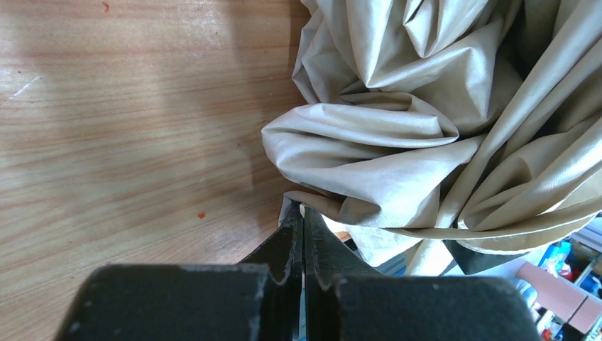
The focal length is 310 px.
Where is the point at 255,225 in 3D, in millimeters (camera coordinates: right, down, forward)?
(-23, 24, 142)

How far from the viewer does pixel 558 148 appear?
0.334ft

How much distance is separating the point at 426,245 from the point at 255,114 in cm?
9.8

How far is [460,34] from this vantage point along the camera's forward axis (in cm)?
10.7

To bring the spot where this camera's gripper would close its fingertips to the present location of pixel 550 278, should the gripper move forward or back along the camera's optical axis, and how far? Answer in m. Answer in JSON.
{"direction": "forward", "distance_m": 0.465}

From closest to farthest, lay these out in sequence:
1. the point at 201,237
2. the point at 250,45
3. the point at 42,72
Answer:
the point at 42,72
the point at 250,45
the point at 201,237

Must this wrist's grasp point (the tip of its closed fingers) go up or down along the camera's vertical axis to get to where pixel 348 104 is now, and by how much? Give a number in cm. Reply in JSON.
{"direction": "up", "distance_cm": 4.6}

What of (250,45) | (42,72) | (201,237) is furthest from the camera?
(201,237)

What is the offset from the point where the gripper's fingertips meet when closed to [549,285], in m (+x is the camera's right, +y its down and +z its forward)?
(0.488, 0.207, 0.457)

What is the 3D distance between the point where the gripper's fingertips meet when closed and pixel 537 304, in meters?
0.797

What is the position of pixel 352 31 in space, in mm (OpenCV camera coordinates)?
(15, -45, 98)

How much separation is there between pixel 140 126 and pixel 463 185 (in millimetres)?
119

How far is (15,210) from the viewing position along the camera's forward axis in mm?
85

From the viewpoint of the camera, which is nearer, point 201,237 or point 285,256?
point 285,256

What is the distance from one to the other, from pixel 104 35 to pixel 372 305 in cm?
9.1

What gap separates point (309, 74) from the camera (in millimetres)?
114

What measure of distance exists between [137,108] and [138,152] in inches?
0.57

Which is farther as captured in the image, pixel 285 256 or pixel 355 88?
pixel 355 88

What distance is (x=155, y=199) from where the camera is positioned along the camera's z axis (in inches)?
4.24

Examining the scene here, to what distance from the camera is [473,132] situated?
0.121 meters

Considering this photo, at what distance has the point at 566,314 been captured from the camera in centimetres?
57.8

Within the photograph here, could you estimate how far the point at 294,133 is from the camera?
0.382ft

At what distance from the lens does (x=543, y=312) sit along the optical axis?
2.254 ft

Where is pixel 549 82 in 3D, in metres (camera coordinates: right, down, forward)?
(0.076, -0.029, 0.096)

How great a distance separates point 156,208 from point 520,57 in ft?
0.490

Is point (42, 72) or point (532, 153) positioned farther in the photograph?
point (532, 153)

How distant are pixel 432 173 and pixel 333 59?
5.7cm
